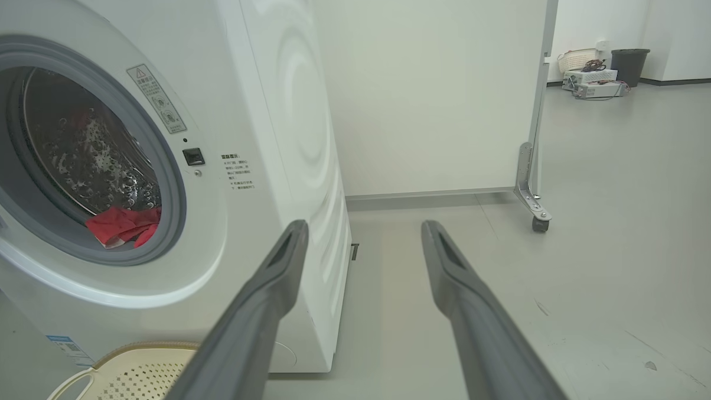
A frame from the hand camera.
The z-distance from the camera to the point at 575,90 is 97 inches.
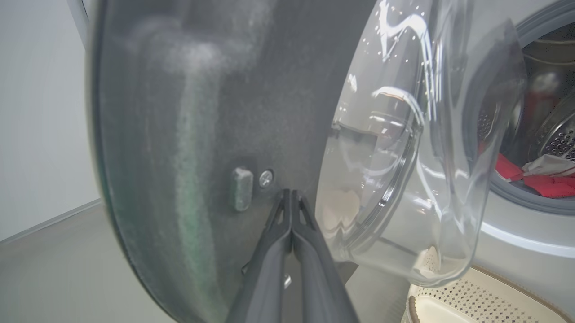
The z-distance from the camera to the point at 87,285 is 20 inches.
